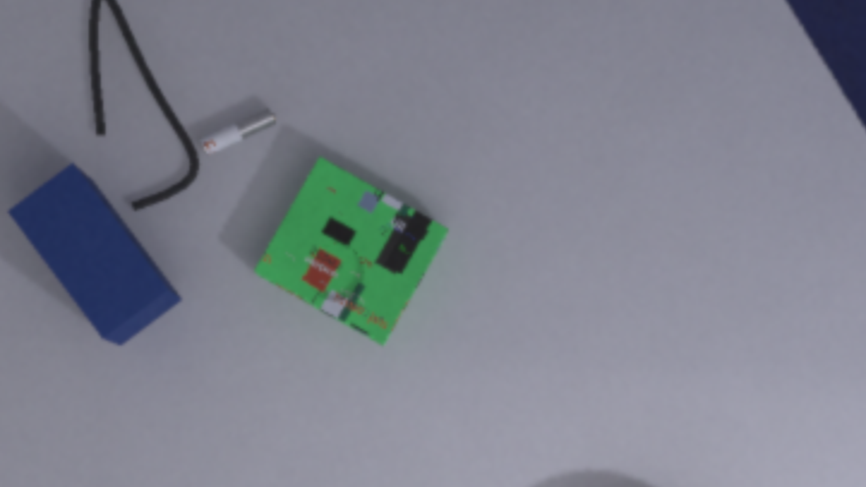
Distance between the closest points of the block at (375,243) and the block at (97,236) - 4.5 centimetres
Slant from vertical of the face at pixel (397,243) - 90 deg
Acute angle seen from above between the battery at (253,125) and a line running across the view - 25 deg
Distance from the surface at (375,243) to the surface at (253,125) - 10.0 centimetres
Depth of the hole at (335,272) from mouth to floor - 0.4 centimetres
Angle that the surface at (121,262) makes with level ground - 0 deg
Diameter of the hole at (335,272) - 3.3 centimetres
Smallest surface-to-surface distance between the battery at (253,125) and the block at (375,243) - 3.4 centimetres
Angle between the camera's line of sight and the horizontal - 82 deg
